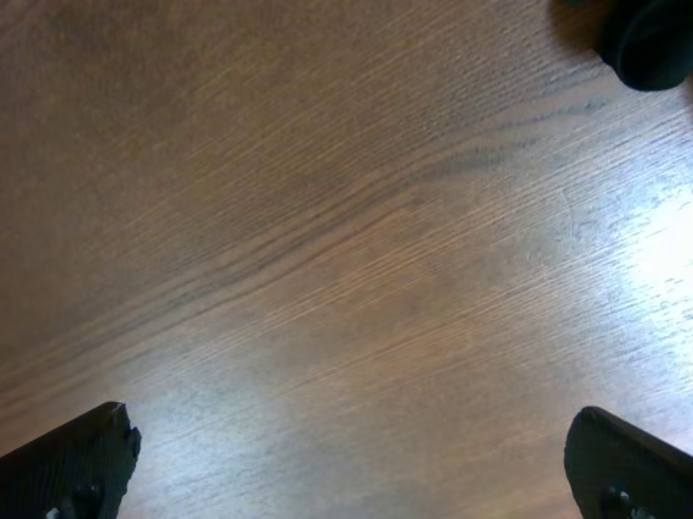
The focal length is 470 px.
is the spot at column 334, row 408 further away than 400 millimetres from cam
True or false?
Answer:
False
If I drew a straight line from the spot at column 81, row 268 to the spot at column 12, row 307, how long would it be?
Answer:
61 millimetres
distance the spot at column 46, row 169 and the spot at column 334, row 408
Answer:
221 millimetres
Can you tell how far the spot at column 12, row 307 is from the camera?
Answer:
294 millimetres
How far is the spot at column 677, row 398 from where the picture was taken?
Answer:
286 millimetres
Could you check which is nearer to the camera, the spot at column 511, row 418 or the spot at column 46, row 169?
Answer:
The spot at column 46, row 169
